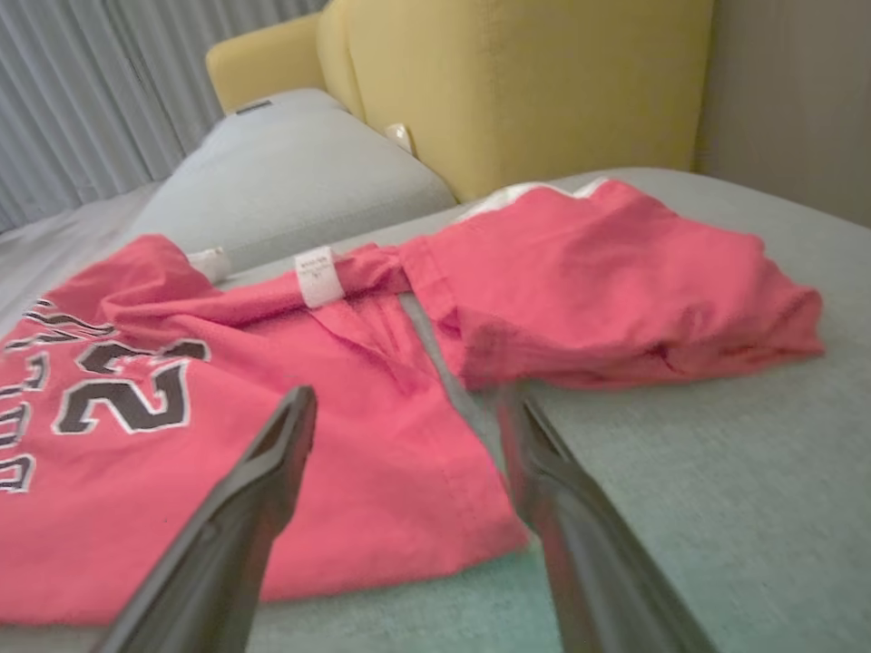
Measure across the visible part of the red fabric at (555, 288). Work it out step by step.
True size ≈ 15.9 cm
Opposite edges: (419, 300), (777, 269)
Size in the image = √((777 − 419)² + (300 − 269)²) = 359 px
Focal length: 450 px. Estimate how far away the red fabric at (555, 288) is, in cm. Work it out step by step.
Depth = focal length × true size / size in the image = 450 × 15.9 / 359 = 19.9 cm
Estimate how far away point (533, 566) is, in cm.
14.7
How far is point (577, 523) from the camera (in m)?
0.071
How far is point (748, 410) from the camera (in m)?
0.174
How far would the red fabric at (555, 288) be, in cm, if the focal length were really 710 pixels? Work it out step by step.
Depth = focal length × true size / size in the image = 710 × 15.9 / 359 = 31.4 cm
